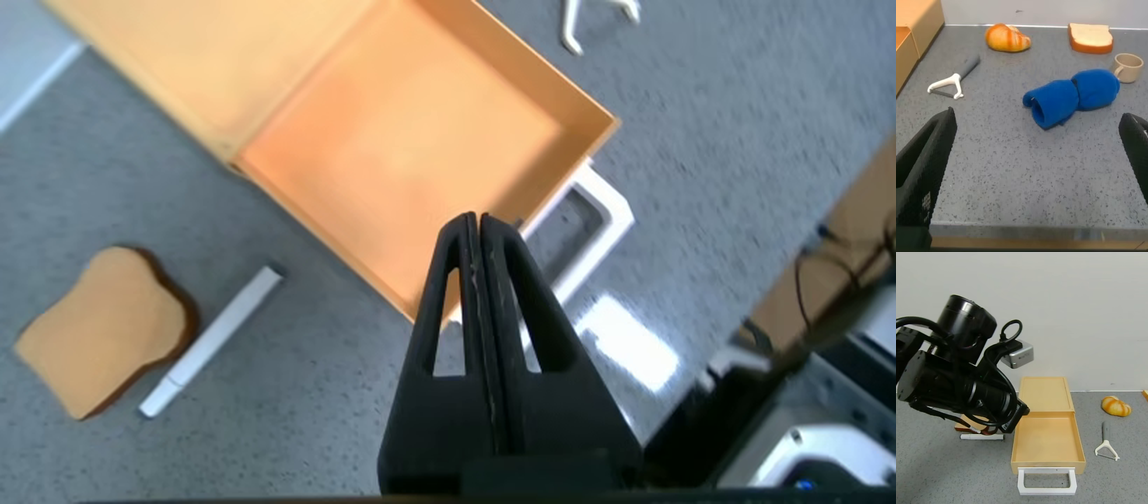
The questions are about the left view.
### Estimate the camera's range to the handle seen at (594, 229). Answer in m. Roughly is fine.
about 0.36 meters

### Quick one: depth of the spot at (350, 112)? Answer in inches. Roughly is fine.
about 14 inches

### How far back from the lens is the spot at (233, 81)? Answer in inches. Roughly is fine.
about 12 inches

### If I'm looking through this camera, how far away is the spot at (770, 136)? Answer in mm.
about 364 millimeters

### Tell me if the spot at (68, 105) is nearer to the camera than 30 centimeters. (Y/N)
N

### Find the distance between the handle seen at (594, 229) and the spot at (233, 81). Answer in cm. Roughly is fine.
about 28 centimeters

